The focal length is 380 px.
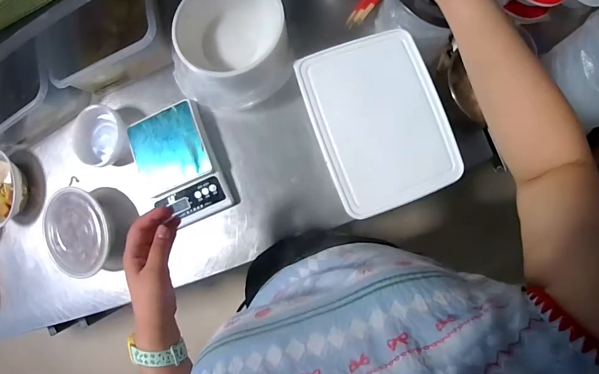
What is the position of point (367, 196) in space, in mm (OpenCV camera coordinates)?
(99, 15, 549)

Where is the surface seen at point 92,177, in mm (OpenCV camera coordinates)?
(-420, -7, 686)

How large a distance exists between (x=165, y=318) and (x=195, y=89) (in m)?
0.39

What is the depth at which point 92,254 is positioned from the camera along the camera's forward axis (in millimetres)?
619

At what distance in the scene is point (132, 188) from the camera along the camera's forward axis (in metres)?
0.67

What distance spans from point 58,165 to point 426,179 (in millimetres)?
734

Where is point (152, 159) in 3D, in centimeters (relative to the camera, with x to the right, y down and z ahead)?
(-27.0, -4.4, 65.6)

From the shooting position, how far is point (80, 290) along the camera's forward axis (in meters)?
0.70

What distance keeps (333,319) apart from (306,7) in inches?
23.65

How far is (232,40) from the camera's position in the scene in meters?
0.58

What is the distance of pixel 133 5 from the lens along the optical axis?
0.68m

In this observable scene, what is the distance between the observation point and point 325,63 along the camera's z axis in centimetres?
55.4

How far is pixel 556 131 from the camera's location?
11.39 inches

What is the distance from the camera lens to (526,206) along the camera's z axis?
12.81 inches

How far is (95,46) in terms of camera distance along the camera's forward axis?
703 millimetres
